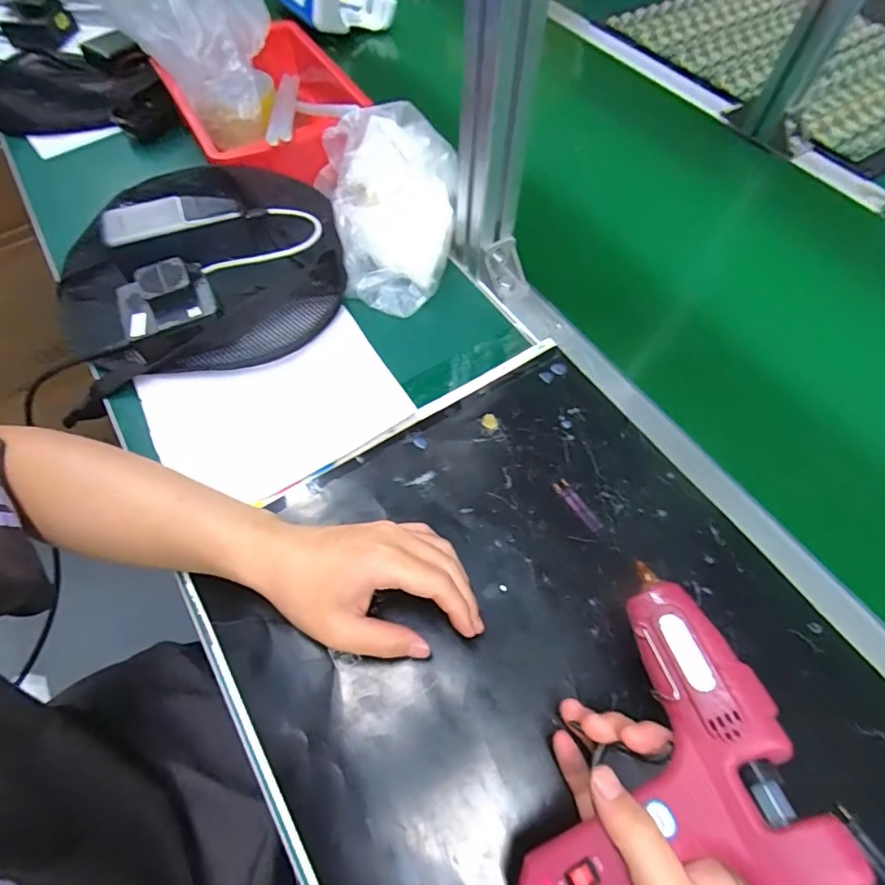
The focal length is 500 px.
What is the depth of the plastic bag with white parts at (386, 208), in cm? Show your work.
Edges: (399, 100), (386, 314)
Actual size: about 20.8 cm
Size in pixels = sqrt((399 - 386)^2 + (314 - 100)^2) = 214 px
Depth = focal length * actual size / size in pixels = 500 * 20.8 / 214 = 48.6 cm
